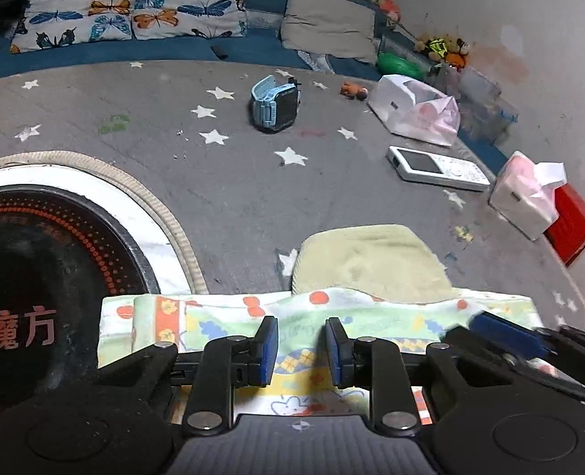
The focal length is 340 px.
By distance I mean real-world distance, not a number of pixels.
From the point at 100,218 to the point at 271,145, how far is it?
16.6 centimetres

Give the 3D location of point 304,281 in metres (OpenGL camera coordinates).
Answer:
(0.007, -0.026, -0.200)

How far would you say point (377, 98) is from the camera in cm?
42.1

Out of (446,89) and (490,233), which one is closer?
(490,233)

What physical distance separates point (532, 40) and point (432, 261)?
6.030 ft

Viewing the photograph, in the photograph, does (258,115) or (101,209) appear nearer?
(101,209)

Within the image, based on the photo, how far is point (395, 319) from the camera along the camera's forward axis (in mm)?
178

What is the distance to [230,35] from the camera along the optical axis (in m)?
1.455

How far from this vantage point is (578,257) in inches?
44.62

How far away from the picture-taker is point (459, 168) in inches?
14.78

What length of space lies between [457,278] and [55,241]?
305 millimetres

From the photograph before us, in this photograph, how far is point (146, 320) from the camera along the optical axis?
14.3cm

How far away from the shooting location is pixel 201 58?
1.192 m

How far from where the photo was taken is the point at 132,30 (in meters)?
1.181

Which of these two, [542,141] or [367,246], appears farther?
[542,141]

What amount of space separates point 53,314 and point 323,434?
16.4 cm

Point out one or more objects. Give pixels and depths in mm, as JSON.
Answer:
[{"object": "pink tissue pack", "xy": [525, 198], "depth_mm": 339}, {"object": "small printed garment", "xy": [220, 319], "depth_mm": 150}, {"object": "blue smartwatch", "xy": [276, 103], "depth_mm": 293}, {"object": "round black cooktop", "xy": [31, 269], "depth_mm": 157}, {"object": "white handset", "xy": [437, 168], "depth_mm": 352}, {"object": "plastic bag", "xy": [417, 110], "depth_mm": 377}]

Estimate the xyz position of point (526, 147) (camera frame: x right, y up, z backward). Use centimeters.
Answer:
(121.4, 47.9, -138.5)
